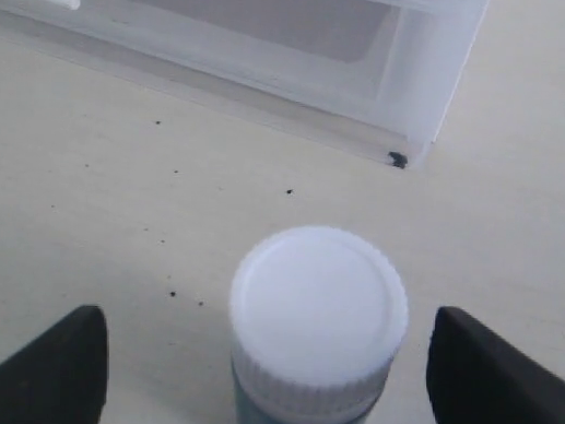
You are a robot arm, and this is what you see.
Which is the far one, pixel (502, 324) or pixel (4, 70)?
pixel (4, 70)
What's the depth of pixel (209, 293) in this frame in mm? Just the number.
189
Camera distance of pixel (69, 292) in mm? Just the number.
187
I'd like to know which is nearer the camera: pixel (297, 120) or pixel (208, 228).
pixel (208, 228)
